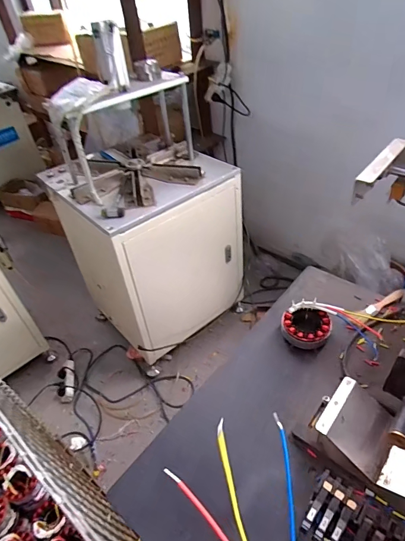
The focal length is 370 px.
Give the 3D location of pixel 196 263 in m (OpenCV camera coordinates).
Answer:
(-0.024, -0.028, 1.391)

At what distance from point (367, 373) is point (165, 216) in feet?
2.50

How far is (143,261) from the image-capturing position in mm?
1216

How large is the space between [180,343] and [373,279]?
0.82 m

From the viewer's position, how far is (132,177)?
1247 millimetres

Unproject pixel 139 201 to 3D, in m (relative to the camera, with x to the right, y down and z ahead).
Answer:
(-0.199, -0.216, 1.150)

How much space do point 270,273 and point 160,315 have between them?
707mm

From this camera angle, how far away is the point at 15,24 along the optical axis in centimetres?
220.6

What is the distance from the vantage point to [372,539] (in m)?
0.44

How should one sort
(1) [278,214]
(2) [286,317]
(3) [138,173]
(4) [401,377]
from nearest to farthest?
(4) [401,377] → (2) [286,317] → (3) [138,173] → (1) [278,214]

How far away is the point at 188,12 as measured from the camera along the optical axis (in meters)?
1.55

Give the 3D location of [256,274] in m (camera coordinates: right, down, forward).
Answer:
(0.295, 0.024, 2.001)

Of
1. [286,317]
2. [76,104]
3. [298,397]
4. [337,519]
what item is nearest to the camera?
[337,519]

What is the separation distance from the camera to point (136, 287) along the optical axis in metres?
1.26

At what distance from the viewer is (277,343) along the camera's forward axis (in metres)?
0.67

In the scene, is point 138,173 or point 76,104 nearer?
point 76,104

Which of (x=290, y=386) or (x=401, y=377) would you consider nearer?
(x=401, y=377)

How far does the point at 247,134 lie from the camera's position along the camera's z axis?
1.79 metres

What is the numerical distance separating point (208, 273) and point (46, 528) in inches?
36.55

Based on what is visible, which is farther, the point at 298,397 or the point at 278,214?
the point at 278,214

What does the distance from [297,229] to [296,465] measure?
5.070 ft

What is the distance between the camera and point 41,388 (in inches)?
63.19

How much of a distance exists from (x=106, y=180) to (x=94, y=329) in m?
0.83
